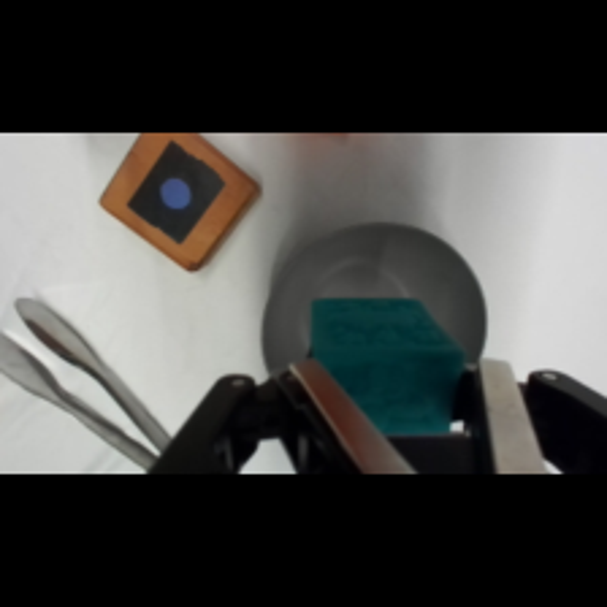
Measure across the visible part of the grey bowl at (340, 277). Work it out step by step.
True span ≈ 16.4 cm
Edge pixels: (267, 301), (478, 287)
Apparent span = √((478 - 267)² + (301 - 287)²) = 211 px
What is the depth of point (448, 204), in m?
0.291
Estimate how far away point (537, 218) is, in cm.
29.5
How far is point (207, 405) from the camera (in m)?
0.096
